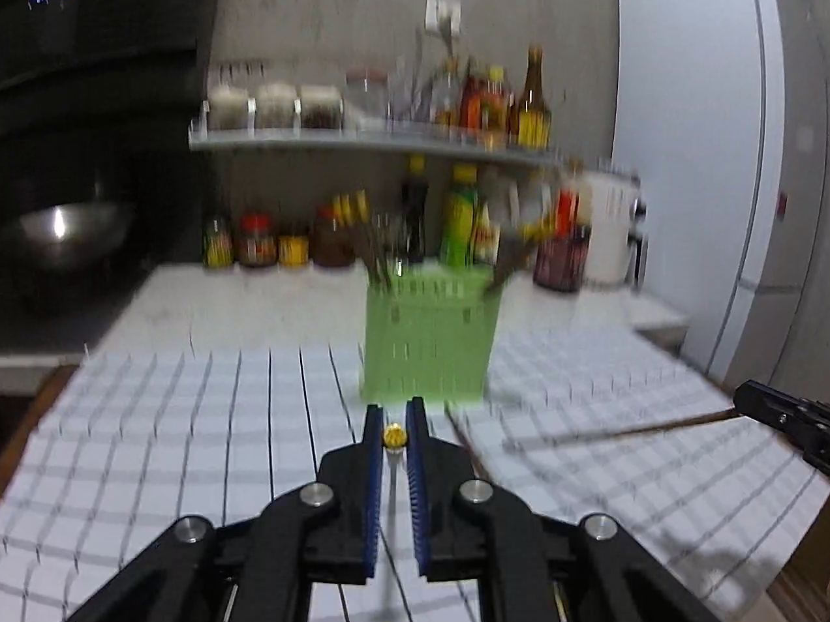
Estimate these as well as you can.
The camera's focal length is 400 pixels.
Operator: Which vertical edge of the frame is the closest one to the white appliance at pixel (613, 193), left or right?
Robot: right
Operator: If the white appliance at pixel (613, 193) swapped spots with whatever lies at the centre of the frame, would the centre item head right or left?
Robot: right
